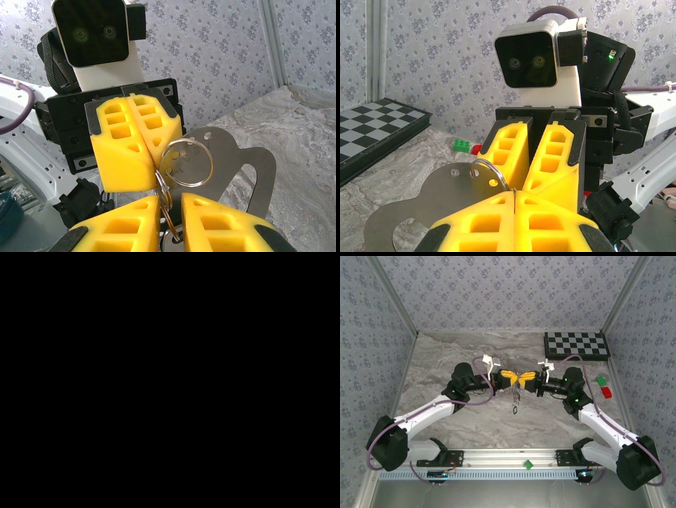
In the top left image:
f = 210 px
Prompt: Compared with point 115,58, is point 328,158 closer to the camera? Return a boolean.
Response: false

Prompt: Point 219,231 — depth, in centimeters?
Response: 6 cm

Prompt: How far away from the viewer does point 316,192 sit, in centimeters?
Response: 37 cm

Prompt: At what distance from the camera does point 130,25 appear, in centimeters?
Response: 14 cm

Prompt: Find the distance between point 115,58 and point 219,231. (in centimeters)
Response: 13 cm

